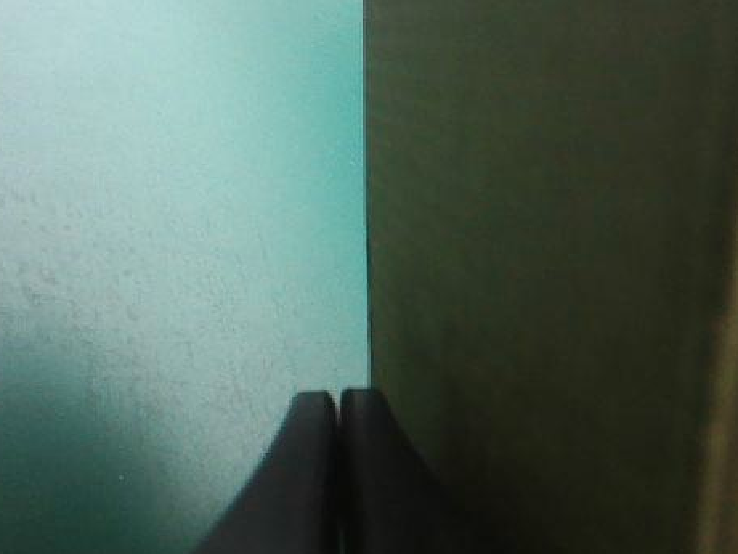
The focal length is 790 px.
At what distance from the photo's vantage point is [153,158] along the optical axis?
18.73 inches

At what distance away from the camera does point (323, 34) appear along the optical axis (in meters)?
0.703

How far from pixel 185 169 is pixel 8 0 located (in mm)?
137

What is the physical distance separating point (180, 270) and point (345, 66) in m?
0.328

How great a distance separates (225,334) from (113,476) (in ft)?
0.374

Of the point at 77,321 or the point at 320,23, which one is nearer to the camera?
the point at 77,321

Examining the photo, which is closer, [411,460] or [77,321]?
[411,460]

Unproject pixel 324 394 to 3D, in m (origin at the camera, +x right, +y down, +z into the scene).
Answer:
(-0.006, 0.017, 0.117)

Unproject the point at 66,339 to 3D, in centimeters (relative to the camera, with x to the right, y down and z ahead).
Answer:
(-14.7, 3.0, 38.3)

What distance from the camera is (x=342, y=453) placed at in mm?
102

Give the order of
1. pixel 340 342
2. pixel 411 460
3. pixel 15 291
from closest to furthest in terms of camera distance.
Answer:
1. pixel 411 460
2. pixel 15 291
3. pixel 340 342

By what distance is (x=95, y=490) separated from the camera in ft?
1.201

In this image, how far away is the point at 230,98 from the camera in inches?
22.02

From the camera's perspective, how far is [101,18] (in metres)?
0.489

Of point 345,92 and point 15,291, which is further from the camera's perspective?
point 345,92

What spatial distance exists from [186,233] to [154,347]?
3.21 inches

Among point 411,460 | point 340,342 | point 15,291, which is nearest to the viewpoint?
point 411,460

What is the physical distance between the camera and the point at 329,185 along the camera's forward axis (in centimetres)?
61.3

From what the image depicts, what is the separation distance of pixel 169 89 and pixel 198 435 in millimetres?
230

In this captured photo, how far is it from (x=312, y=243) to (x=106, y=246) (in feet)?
0.574

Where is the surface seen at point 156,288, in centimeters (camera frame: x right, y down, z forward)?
(-11.8, 0.6, 43.8)

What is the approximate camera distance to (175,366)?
0.428 m

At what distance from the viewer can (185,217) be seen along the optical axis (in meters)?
0.477
